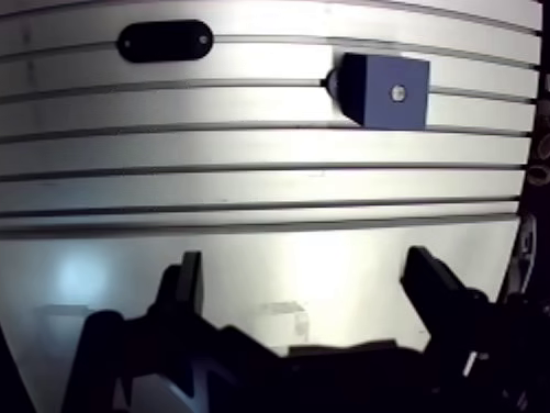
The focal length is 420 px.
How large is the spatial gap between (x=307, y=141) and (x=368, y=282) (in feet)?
0.721

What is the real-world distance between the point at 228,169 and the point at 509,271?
0.489 metres

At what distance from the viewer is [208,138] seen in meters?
0.474

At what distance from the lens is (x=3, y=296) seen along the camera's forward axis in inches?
19.44

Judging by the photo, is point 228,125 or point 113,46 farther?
point 228,125

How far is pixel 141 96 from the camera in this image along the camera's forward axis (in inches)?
17.43

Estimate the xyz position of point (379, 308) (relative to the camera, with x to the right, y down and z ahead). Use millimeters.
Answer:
(155, 148, 595)

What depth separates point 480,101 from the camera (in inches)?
19.95

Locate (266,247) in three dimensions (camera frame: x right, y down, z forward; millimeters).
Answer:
(-11, 51, 526)

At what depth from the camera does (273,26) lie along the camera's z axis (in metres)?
0.436

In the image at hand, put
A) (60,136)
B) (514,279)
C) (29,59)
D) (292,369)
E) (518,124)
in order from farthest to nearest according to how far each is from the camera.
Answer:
1. (514,279)
2. (518,124)
3. (60,136)
4. (29,59)
5. (292,369)

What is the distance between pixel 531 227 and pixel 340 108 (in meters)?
0.382

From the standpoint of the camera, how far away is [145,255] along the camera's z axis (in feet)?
1.651

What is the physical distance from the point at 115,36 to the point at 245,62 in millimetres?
147

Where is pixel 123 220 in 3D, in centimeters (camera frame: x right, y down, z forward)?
(-18.6, 1.7, 49.6)

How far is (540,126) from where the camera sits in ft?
5.049

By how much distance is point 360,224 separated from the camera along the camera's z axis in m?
0.543

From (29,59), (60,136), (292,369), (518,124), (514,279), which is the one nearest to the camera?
(292,369)

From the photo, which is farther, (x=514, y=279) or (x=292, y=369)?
(x=514, y=279)

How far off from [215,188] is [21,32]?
0.301 metres

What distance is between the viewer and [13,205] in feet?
1.522

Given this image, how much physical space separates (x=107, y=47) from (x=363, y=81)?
28.0cm

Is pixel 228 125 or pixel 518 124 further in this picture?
pixel 518 124
